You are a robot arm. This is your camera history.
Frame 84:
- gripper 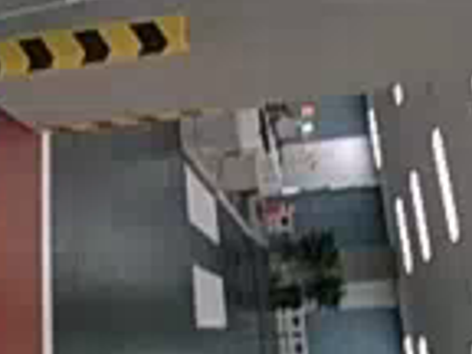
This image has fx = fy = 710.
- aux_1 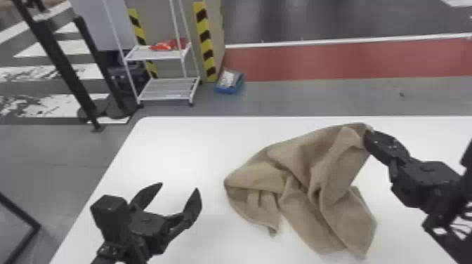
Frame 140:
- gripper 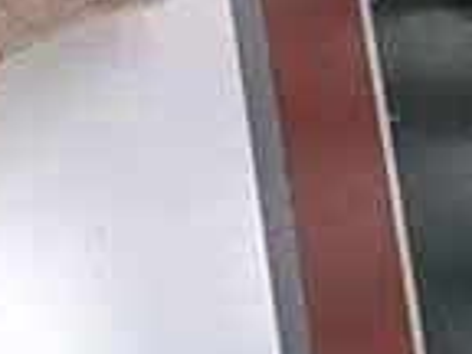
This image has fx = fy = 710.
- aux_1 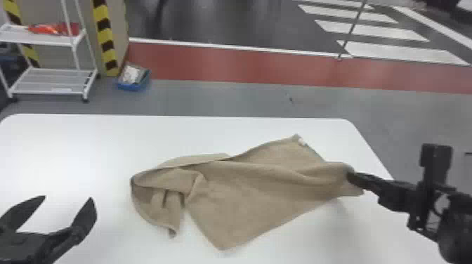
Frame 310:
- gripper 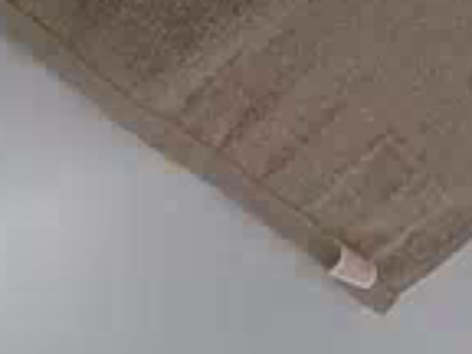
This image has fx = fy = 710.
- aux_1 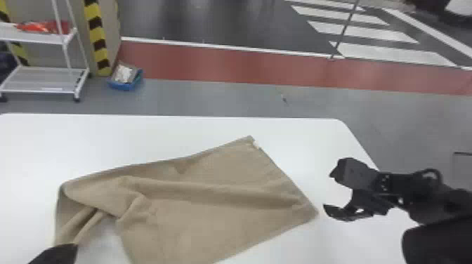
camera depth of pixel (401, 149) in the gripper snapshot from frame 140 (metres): 3.14
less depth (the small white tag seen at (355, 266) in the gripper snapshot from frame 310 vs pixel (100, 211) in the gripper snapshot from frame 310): pixel (100, 211) in the gripper snapshot from frame 310
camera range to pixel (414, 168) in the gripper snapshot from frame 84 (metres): 11.01
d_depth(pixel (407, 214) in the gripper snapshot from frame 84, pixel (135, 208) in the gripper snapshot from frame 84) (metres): 7.24
